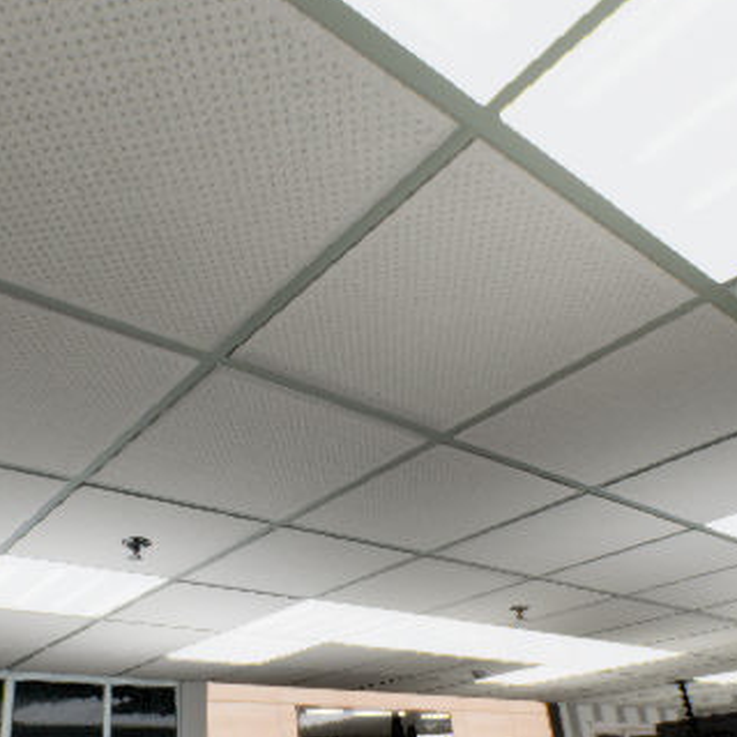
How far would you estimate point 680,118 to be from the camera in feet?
5.58

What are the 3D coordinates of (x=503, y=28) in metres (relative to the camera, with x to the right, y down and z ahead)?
(0.22, -0.58, 1.46)

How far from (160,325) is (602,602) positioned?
442cm

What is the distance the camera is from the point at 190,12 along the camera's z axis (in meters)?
1.33

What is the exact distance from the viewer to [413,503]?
3.35m

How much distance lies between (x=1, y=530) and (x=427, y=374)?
2.09 meters

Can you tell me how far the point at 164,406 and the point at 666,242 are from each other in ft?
4.99

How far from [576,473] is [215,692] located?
17.3 feet

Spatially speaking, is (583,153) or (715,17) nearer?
(715,17)

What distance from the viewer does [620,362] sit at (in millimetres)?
2508

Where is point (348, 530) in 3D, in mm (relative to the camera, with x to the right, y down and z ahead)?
(-105, 812, 3567)

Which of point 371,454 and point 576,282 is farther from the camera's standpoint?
point 371,454

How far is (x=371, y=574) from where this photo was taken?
429 centimetres

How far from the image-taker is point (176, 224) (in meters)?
1.72

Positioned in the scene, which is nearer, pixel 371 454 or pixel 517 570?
pixel 371 454

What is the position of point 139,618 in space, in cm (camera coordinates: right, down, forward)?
(-154, 168, 460)

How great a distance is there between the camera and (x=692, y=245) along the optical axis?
2055 mm

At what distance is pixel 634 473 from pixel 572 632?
11.3ft

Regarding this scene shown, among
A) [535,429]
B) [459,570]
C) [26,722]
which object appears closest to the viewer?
[535,429]

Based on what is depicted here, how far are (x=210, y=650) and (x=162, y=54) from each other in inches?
206

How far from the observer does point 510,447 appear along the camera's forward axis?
2.96 m

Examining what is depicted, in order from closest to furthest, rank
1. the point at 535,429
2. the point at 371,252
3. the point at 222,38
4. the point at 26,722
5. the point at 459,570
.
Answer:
1. the point at 222,38
2. the point at 371,252
3. the point at 535,429
4. the point at 459,570
5. the point at 26,722

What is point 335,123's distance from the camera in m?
1.56
